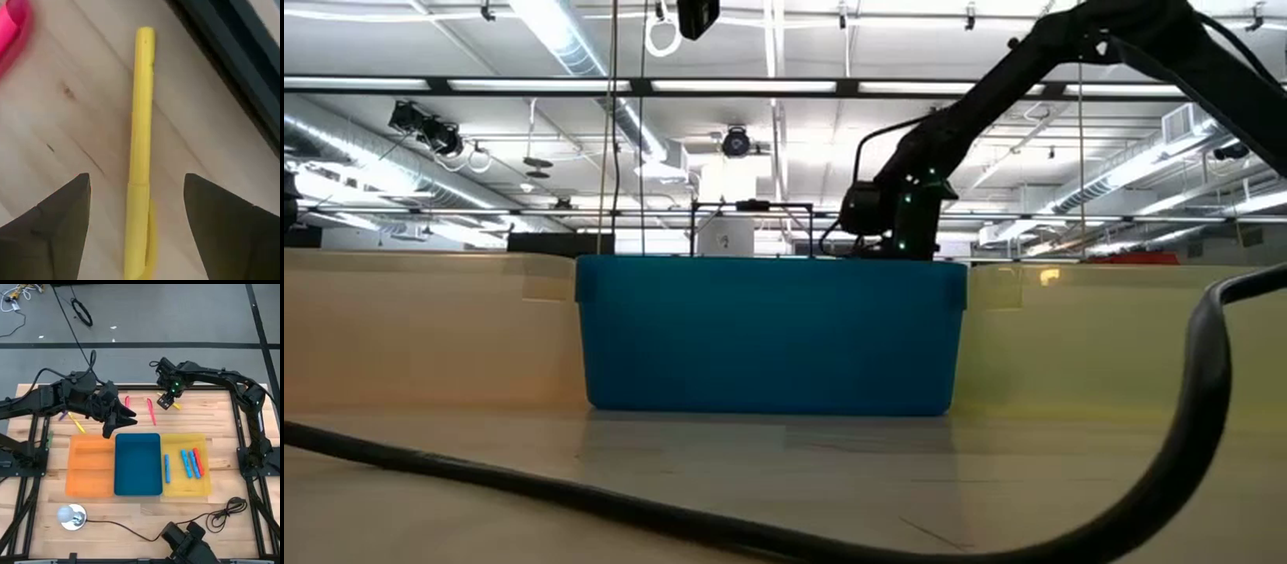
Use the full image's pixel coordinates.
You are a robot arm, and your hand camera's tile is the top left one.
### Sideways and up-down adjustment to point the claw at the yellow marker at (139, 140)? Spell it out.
two millimetres to the right, then thirteen millimetres up

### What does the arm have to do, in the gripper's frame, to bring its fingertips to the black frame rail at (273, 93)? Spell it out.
sixty-two millimetres to the right, then thirty-seven millimetres up, then nineteen millimetres forward

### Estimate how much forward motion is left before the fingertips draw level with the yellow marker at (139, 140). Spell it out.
twenty millimetres

